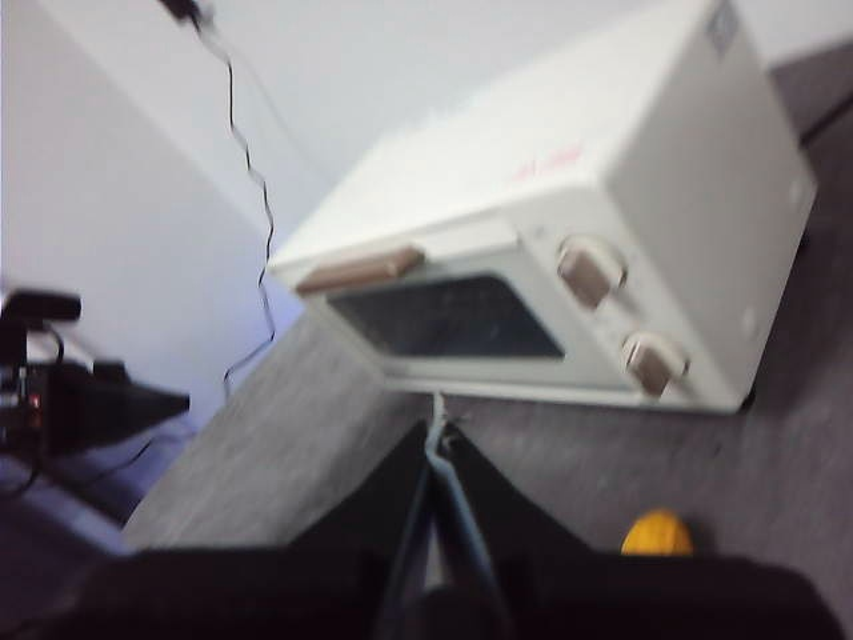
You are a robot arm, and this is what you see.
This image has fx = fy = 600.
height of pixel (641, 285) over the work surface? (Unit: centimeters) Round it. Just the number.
13
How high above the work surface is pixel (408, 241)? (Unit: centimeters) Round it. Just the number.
19
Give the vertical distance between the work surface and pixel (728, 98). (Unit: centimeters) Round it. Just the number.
15
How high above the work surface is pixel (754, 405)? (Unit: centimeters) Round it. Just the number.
0
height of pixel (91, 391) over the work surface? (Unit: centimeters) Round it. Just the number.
23
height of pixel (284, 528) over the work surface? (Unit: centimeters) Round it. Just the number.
0
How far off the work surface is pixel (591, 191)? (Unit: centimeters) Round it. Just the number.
19
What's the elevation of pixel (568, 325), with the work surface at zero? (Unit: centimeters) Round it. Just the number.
11
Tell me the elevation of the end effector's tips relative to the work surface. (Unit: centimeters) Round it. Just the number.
24
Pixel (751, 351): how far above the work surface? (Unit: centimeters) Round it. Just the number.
4
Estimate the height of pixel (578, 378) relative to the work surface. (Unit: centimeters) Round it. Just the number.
6
